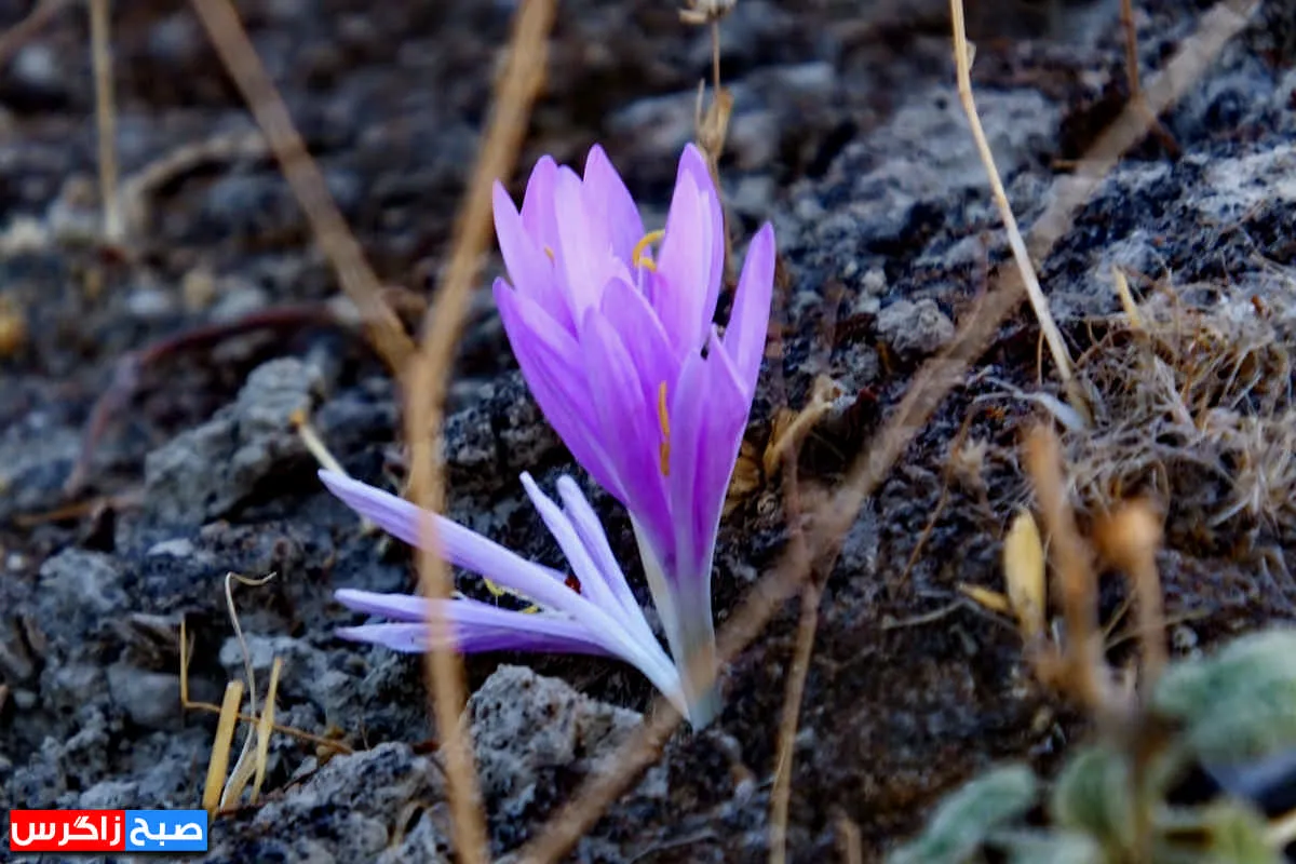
true distance the wilted petal at (467, 624) to the crocus petal at (510, 565) (centimeters) ... 1.0
the purple crocus flower at (642, 363) aperture needed (centimeters) ... 3.0
physical length of the purple crocus flower at (642, 363) (centimeters) ... 7.1
true width of the wilted petal at (467, 624) (centimeters) ... 0.7
